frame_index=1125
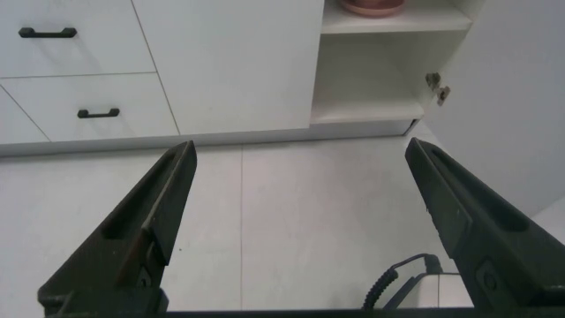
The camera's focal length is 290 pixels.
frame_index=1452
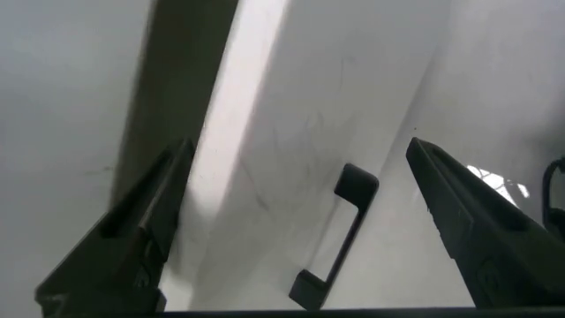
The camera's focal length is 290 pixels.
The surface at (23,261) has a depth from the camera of 11.9 cm.
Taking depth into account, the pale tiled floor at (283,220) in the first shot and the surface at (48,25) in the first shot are 69.2 cm apart.
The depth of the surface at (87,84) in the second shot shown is 11.2 cm.
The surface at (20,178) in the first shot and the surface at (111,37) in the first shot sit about 58.6 cm from each other.
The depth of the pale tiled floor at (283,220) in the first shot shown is 80.0 cm.
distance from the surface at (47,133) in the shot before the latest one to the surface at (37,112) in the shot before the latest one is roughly 7.9 cm
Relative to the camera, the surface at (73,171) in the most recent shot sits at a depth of 12.1 cm.
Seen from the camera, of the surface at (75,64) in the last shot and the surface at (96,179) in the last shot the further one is the surface at (96,179) in the last shot.
